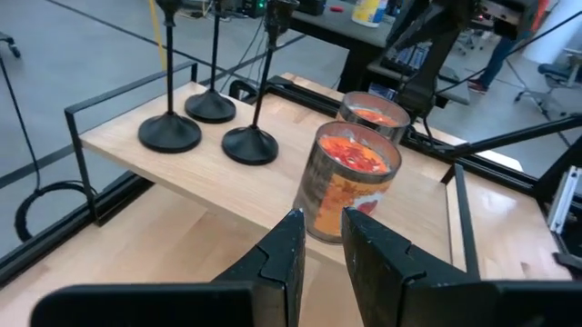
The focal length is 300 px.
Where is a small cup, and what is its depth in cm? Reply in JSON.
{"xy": [368, 110], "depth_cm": 31.5}
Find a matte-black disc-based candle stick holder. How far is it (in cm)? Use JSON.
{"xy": [168, 133], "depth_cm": 32.1}
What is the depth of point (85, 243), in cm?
37.1
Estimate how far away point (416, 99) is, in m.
0.703
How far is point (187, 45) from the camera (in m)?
2.995
